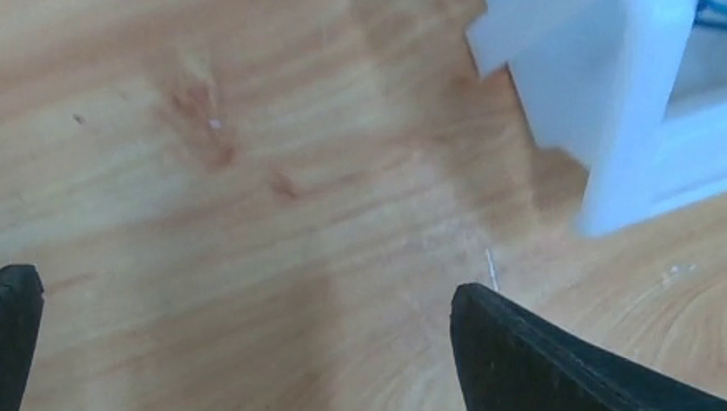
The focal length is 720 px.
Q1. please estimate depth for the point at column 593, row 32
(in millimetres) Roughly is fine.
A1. 162

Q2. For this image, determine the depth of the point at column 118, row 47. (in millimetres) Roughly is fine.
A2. 194

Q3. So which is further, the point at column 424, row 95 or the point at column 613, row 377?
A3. point at column 424, row 95

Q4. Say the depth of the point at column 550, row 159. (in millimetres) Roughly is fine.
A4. 218

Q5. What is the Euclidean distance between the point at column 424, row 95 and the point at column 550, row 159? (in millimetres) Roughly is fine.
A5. 41

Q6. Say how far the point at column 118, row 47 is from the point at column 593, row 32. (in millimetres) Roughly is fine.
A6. 122

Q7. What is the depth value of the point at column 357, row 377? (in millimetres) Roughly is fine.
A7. 200

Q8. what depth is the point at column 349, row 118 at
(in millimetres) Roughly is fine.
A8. 207

